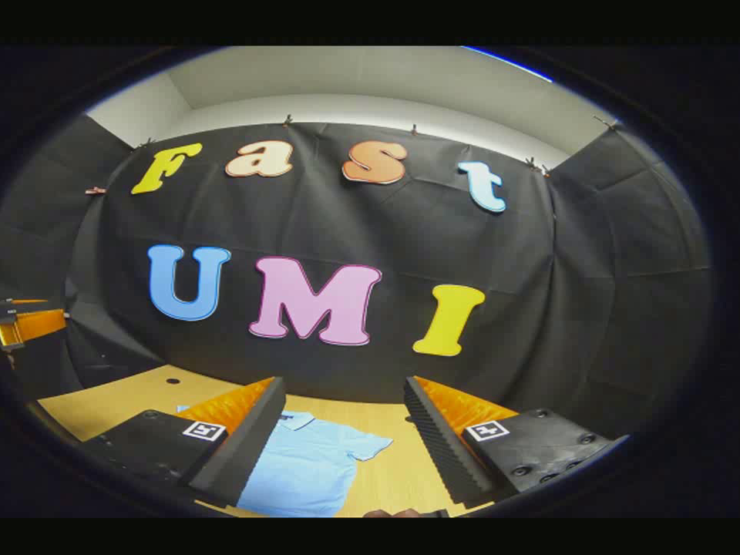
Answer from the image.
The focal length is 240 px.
measured depth of point (373, 426) = 0.60 meters
measured depth of point (521, 319) = 0.70 meters
farthest of point (534, 314) and the shirt at (309, 462) = point (534, 314)
point (182, 373) camera range = 0.60 meters
estimated depth of point (388, 133) = 0.61 meters
3D dist point (182, 373) to the shirt at (309, 462) = 0.64 meters
